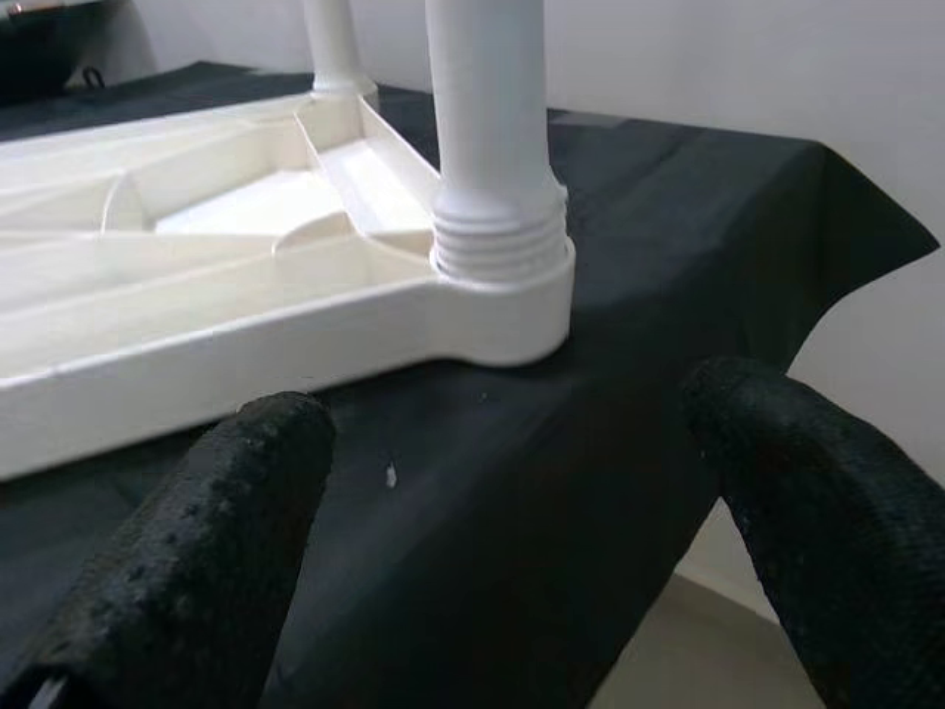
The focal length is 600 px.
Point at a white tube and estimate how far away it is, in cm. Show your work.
Position in the image: (499, 203)
Opposite edges: (440, 142), (546, 139)
Span in pixels = sqrt((546 - 440)^2 + (142 - 139)^2) = 106 px
Real span: about 3.8 cm
Depth = focal length * real span / span in pixels = 600 * 3.8 / 106 = 21.5 cm
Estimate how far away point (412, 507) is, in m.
0.195
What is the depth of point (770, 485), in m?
0.078
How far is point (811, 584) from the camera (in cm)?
7.1
